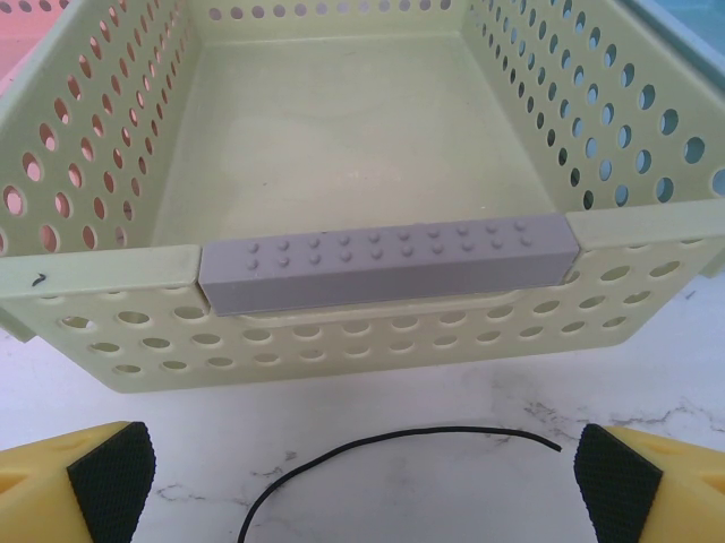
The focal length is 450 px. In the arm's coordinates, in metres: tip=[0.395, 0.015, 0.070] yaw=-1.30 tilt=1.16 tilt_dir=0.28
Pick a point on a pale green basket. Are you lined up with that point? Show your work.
Pale green basket: pixel (170, 127)
Where the gripper would land, going straight down: (369, 511)
Gap right in the image ≈ -0.107 m
Gap up in the image ≈ 0.186 m
Image right, in the arm's axes = (cos(yaw), sin(yaw)) = (cos(-1.30), sin(-1.30)) = (0.267, -0.964)
Image up, in the arm's axes = (-sin(yaw), cos(yaw)) = (0.964, 0.267)
Move = gap right * image right + gap up * image up = -0.107 * (0.267, -0.964) + 0.186 * (0.964, 0.267) = (0.151, 0.153) m
Target = tip + move = (0.395, 0.015) + (0.151, 0.153) = (0.546, 0.168) m
Length of the move = sqrt(0.151^2 + 0.153^2) = 0.215 m
Lined up (within 0.02 m)? 0.215 >= 0.02, so no
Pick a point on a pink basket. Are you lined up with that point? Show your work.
Pink basket: pixel (26, 19)
Where the gripper would land, going straight down: (369, 511)
Gap right in the image ≈ -0.247 m
Gap up in the image ≈ 0.318 m
Image right, in the arm's axes = (cos(yaw), sin(yaw)) = (cos(-1.30), sin(-1.30)) = (0.267, -0.964)
Image up, in the arm's axes = (-sin(yaw), cos(yaw)) = (0.964, 0.267)
Move = gap right * image right + gap up * image up = -0.247 * (0.267, -0.964) + 0.318 * (0.964, 0.267) = (0.241, 0.323) m
Target = tip + move = (0.395, 0.015) + (0.241, 0.323) = (0.636, 0.338) m
Length of the move = sqrt(0.241^2 + 0.323^2) = 0.403 m
Lined up (within 0.02 m)? 0.403 >= 0.02, so no
